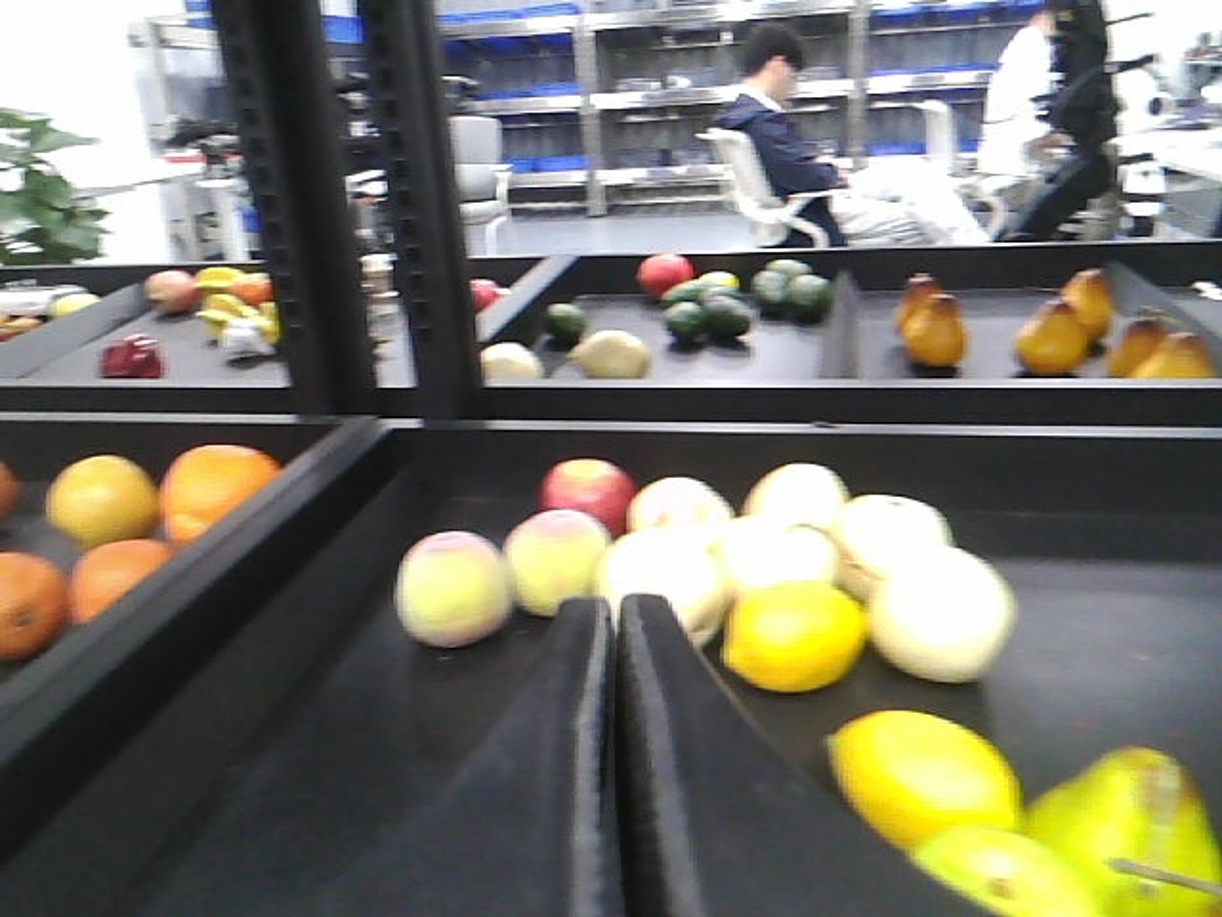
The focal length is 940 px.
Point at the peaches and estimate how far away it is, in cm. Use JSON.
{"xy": [455, 585], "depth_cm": 62.6}
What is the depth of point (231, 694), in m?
0.575
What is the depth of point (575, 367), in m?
1.180
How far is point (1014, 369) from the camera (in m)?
1.133
